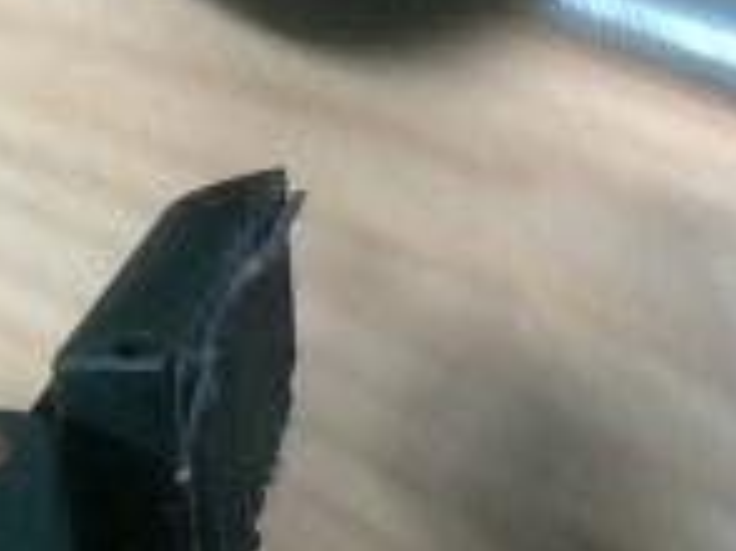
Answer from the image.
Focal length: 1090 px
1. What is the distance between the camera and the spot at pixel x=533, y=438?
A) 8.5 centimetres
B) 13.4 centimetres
B) 13.4 centimetres
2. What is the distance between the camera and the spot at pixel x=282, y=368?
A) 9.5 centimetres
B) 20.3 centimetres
A) 9.5 centimetres
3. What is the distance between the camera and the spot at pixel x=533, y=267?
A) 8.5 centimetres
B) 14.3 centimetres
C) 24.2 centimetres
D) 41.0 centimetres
B) 14.3 centimetres
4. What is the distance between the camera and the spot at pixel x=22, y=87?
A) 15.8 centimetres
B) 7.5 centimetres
A) 15.8 centimetres
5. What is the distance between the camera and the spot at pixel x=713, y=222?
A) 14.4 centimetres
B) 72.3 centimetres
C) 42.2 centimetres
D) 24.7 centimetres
A) 14.4 centimetres
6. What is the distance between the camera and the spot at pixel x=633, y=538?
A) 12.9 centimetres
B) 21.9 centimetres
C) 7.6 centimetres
A) 12.9 centimetres
